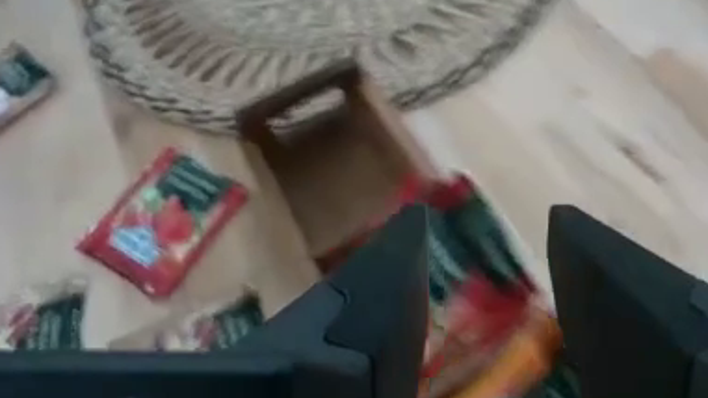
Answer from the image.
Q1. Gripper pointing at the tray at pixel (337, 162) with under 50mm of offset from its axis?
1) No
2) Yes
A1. 1) No

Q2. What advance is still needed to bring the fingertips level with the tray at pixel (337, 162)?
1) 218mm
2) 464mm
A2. 1) 218mm

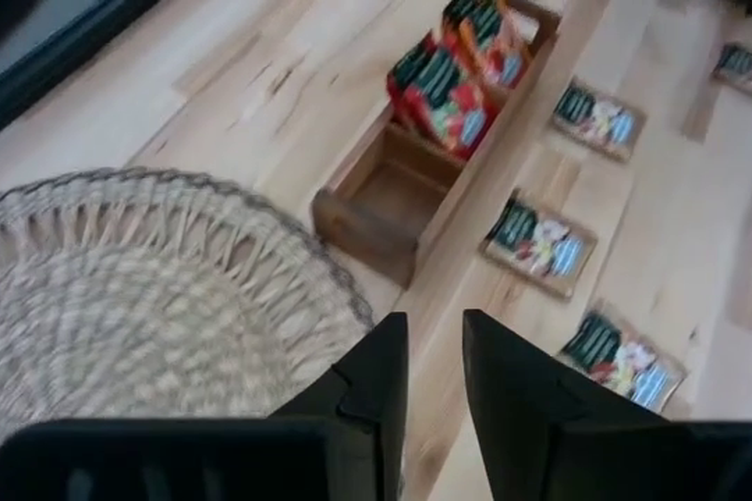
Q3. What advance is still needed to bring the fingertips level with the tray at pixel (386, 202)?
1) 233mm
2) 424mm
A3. 1) 233mm

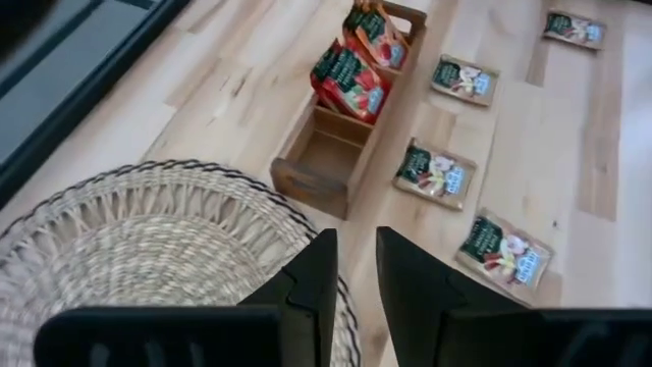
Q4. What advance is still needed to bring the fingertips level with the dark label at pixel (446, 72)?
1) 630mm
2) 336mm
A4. 2) 336mm

